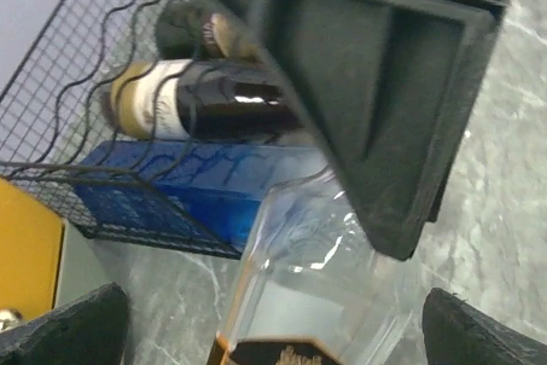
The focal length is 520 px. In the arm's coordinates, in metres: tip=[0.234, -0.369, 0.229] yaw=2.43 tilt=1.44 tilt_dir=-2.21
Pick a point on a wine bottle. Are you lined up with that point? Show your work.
Wine bottle: pixel (315, 323)
Spot straight below the gripper: (330, 343)
Offset right in the image: about -0.003 m
Offset up in the image: about 0.005 m
Image right, in the arm's axes = (cos(yaw), sin(yaw)) = (cos(2.43), sin(2.43)) = (-0.757, 0.653)
Image up, in the arm's axes = (-sin(yaw), cos(yaw)) = (-0.653, -0.757)
Move = offset right * image right + offset up * image up = -0.003 * (-0.757, 0.653) + 0.005 * (-0.653, -0.757) = (-0.001, -0.006) m
Goal = tip + move = (0.234, -0.369) + (-0.001, -0.006) = (0.233, -0.375) m
Distance to move = sqrt((-0.001)^2 + (-0.006)^2) = 0.006 m
Lined up (within 0.02 m)? 0.006 < 0.02, so yes
